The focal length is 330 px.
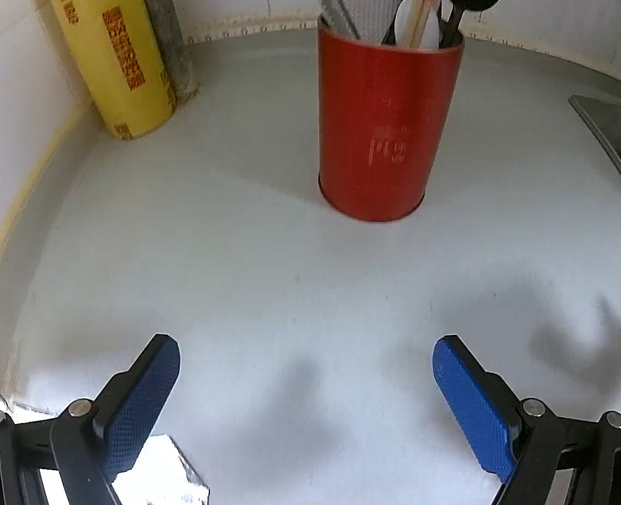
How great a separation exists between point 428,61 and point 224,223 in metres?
0.15

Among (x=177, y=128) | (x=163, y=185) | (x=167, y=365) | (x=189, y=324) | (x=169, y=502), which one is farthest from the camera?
(x=177, y=128)

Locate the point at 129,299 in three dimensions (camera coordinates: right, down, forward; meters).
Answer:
(-0.113, 0.030, 0.187)

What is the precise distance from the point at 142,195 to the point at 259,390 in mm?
171

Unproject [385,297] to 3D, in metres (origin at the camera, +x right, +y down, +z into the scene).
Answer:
(0.042, 0.025, 0.182)

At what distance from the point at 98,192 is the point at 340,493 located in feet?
0.91

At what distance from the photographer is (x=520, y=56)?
1.199 ft

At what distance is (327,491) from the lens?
13.0cm

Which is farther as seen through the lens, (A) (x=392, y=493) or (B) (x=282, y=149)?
(B) (x=282, y=149)

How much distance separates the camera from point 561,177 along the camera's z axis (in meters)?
0.23

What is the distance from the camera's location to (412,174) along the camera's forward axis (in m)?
0.18

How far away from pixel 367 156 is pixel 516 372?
146 mm

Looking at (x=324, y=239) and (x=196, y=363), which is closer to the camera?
(x=196, y=363)

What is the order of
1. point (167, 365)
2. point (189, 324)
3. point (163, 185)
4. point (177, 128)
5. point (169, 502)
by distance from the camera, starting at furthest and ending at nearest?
point (177, 128), point (163, 185), point (189, 324), point (169, 502), point (167, 365)

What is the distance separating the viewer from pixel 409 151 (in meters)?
0.17

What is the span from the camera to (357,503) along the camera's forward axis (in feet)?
0.41

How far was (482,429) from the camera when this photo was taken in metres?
0.07

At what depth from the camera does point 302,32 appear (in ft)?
1.24

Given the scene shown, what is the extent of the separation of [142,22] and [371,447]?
331 millimetres

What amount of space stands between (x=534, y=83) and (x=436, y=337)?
1.229ft

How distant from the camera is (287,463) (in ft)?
0.45

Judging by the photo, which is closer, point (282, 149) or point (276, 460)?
point (276, 460)

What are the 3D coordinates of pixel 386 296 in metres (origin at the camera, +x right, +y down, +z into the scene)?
(0.043, 0.025, 0.183)
